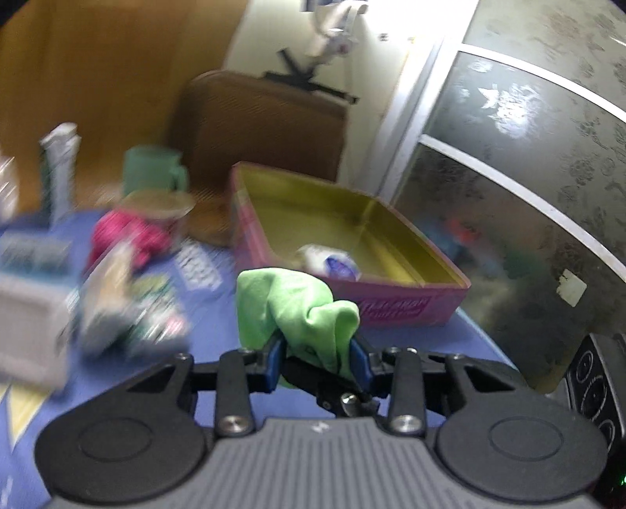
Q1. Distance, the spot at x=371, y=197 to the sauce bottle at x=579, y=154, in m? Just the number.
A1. sauce bottle not found

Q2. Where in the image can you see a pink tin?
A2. x=398, y=304

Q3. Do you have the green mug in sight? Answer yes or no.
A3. yes

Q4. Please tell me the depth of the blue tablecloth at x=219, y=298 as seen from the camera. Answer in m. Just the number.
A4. 0.275

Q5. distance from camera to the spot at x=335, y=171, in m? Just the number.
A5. 0.612

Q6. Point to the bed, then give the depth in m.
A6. not in view

